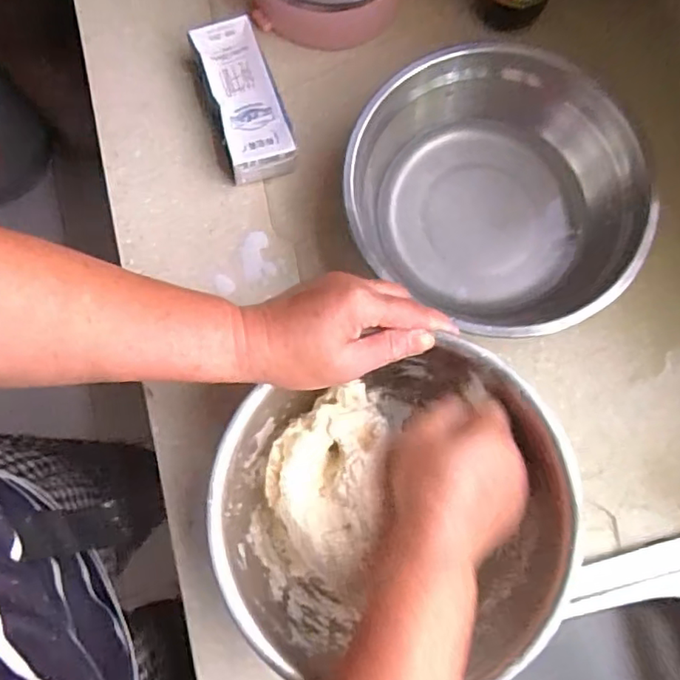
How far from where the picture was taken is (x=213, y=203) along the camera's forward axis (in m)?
0.508

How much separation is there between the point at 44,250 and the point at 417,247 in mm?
288

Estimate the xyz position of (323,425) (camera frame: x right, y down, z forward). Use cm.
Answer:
(-1.2, 5.9, 40.9)

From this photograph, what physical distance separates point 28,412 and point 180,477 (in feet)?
1.207

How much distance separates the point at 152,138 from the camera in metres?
0.512

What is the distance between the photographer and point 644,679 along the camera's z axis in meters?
0.614

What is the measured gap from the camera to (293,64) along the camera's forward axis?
0.541m

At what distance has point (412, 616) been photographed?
29.9 cm

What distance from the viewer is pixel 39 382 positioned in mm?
325

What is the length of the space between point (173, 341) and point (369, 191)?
22.2cm

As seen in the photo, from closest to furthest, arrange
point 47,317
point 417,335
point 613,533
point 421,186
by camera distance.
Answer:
point 47,317 → point 417,335 → point 613,533 → point 421,186

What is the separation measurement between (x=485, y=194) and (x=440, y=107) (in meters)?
0.084

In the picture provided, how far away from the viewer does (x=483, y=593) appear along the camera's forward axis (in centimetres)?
42.0

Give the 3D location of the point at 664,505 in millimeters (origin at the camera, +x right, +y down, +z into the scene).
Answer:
(256, 131, 463)

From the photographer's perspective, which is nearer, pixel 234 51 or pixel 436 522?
pixel 436 522

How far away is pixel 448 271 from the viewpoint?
496mm

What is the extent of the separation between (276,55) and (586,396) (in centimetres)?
40.9

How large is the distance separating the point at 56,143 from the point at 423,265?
91.5 centimetres

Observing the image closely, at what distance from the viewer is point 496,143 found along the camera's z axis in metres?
0.519

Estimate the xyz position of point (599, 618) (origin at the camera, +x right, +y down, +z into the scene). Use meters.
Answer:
(0.276, 0.295, 0.622)

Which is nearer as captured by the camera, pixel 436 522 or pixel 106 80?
pixel 436 522

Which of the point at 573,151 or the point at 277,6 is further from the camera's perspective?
the point at 277,6

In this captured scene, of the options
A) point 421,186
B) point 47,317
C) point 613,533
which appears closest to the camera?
point 47,317
